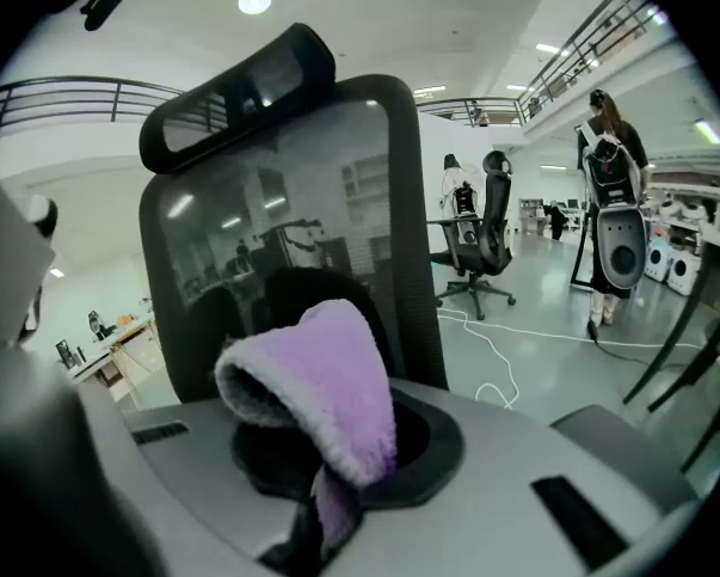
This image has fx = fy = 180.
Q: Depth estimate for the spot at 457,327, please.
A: 109.1 cm
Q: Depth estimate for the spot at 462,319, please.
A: 115.4 cm
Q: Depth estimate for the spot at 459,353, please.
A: 89.0 cm
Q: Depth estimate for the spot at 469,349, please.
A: 89.0 cm
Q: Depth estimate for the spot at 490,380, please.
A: 67.5 cm
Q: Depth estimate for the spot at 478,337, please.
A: 95.6 cm
